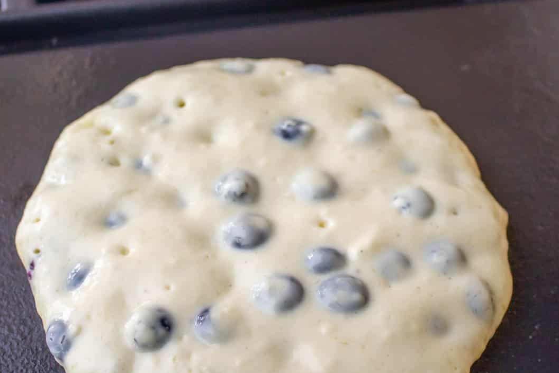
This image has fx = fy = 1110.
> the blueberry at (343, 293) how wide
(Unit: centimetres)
1.3
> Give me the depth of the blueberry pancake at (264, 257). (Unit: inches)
11.8
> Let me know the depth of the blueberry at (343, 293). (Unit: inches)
11.5
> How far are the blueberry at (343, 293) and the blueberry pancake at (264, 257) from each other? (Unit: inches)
0.9
